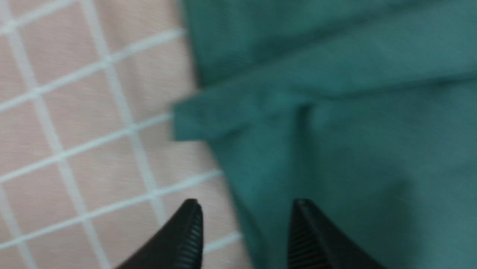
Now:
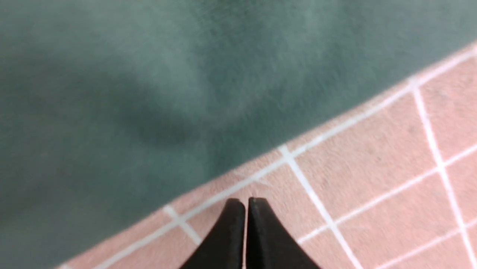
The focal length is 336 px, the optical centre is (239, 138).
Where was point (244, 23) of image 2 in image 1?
out of view
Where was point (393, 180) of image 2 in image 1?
out of view
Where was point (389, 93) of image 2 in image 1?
out of view
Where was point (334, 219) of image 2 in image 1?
out of view
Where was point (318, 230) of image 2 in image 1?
out of view
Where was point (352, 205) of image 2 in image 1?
out of view
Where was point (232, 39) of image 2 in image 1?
out of view
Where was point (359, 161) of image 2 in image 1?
out of view
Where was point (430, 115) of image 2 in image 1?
out of view
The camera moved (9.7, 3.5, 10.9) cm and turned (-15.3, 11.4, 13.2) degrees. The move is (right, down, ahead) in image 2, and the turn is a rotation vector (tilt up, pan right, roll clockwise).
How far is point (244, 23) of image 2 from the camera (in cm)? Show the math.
Same point in image 1: out of view, so can't triangulate
Depth ≈ 9.6 cm
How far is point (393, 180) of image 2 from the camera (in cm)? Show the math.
Same point in image 1: out of view, so can't triangulate
Depth ≈ 12.8 cm
